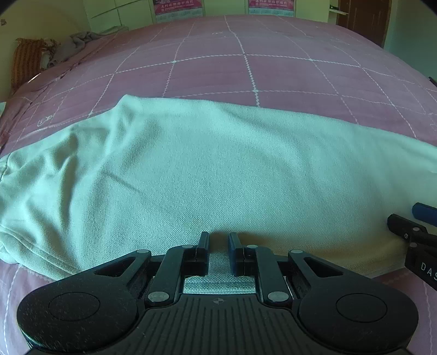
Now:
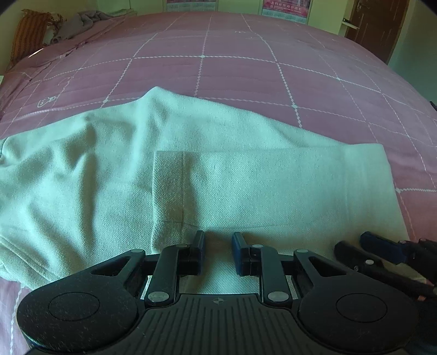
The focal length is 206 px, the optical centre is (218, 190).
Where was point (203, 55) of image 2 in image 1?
[174, 60]
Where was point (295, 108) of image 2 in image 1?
[255, 92]
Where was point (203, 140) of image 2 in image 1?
[159, 132]
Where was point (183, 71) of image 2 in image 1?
[156, 78]
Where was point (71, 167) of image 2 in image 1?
[58, 168]
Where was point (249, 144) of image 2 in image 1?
[200, 129]
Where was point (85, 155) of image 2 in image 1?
[69, 157]
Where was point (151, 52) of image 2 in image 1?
[131, 65]
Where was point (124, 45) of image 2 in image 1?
[109, 62]
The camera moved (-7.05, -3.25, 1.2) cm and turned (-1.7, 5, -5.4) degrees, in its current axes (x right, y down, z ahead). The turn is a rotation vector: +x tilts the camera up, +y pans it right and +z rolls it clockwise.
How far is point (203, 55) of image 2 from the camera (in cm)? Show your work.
Same point in image 1: (174, 60)
Lens distortion: too large to triangulate
Depth ≈ 36.3 cm
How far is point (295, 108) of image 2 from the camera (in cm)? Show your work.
Same point in image 1: (255, 92)
Lens distortion: too large to triangulate
Depth ≈ 28.6 cm
